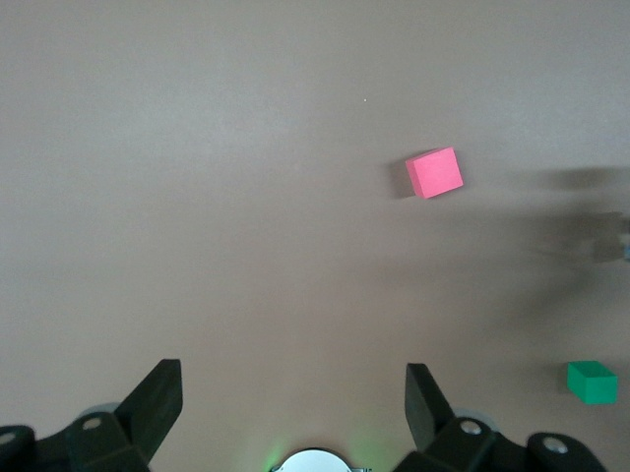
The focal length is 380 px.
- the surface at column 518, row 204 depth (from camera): 61.7 centimeters
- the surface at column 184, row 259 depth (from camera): 65.7 centimeters
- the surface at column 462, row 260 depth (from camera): 64.0 centimeters
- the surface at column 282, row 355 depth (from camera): 68.7 centimeters
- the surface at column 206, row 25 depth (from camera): 57.9 centimeters
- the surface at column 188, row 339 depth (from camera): 68.8 centimeters
